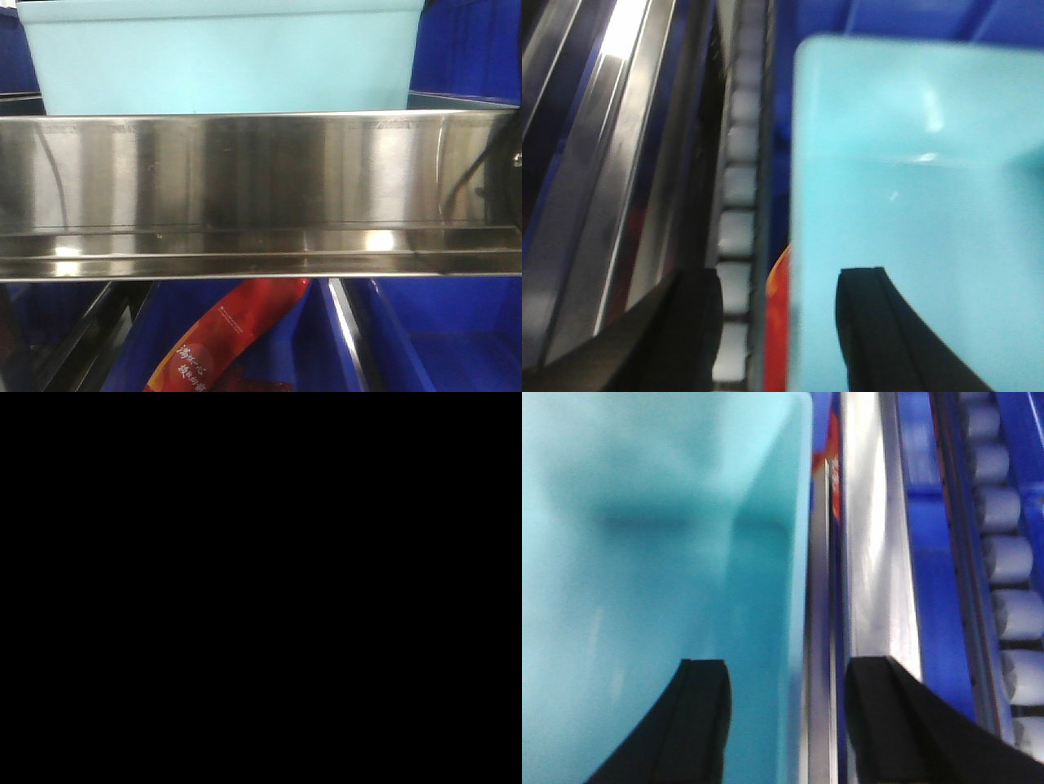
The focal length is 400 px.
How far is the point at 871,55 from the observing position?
0.716 feet

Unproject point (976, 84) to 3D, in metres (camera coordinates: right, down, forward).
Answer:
(0.116, -0.055, 0.233)

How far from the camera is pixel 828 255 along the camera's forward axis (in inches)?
10.67

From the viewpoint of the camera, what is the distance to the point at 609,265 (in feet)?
0.816

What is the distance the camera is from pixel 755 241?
0.275m

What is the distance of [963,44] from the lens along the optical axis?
8.54 inches

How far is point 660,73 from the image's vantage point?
31.8 centimetres

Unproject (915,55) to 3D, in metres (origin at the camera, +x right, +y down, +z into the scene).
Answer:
(0.076, -0.067, 0.218)

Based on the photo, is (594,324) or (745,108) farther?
(745,108)

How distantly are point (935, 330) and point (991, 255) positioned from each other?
6.9 centimetres

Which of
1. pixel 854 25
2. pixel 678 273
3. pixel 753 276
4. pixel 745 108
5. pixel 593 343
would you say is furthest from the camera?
pixel 745 108

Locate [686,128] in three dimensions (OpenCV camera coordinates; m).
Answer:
(-0.071, -0.042, 0.324)

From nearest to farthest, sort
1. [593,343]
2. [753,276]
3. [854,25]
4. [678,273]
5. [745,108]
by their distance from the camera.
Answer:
[593,343] < [678,273] < [854,25] < [753,276] < [745,108]

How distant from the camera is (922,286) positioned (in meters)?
0.262

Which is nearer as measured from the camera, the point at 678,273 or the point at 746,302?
the point at 678,273

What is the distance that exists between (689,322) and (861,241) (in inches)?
7.92

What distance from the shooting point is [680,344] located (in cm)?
8.0

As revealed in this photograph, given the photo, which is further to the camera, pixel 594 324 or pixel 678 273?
pixel 594 324

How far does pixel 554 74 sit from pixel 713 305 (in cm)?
29.9

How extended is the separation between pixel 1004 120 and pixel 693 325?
0.786 ft

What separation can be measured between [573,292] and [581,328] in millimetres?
23

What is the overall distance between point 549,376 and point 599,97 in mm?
283

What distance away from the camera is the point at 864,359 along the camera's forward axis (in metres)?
0.078
